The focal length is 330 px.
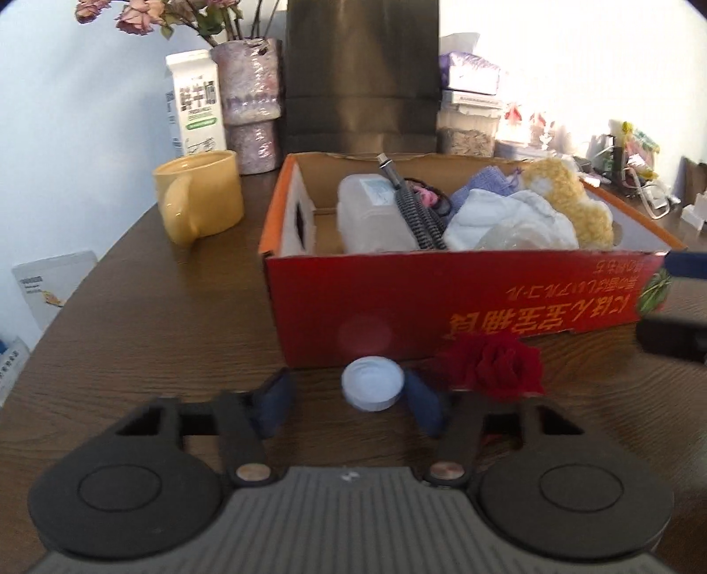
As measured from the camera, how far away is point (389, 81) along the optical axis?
18.25 inches

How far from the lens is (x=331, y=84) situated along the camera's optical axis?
462 mm

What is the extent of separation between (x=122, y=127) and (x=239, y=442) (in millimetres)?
764

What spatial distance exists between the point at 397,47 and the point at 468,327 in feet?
1.634

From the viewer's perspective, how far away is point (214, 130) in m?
0.440

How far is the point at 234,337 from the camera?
203mm

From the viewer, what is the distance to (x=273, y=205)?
186 millimetres

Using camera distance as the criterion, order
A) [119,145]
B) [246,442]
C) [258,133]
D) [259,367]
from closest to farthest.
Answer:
[246,442]
[259,367]
[258,133]
[119,145]

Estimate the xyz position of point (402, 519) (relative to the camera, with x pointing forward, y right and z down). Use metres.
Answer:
(0.046, 0.009, 0.038)

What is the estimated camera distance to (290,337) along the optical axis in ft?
0.530

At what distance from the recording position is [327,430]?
0.490 feet

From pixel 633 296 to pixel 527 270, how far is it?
0.128m

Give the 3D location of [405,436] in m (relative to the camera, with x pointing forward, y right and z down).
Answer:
(0.146, 0.026, 0.067)

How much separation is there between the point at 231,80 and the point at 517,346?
533 mm

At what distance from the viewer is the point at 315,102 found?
47.7 centimetres

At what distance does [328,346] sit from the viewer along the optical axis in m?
0.168

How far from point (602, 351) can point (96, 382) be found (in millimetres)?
345

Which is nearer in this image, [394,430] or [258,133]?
[394,430]

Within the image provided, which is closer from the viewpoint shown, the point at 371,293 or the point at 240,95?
the point at 371,293

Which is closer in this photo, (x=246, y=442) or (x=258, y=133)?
(x=246, y=442)

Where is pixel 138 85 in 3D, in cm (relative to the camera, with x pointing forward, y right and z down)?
(47.6, -44.5, -43.7)

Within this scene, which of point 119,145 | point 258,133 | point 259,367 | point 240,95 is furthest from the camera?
point 119,145

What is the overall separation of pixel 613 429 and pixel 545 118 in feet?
2.283
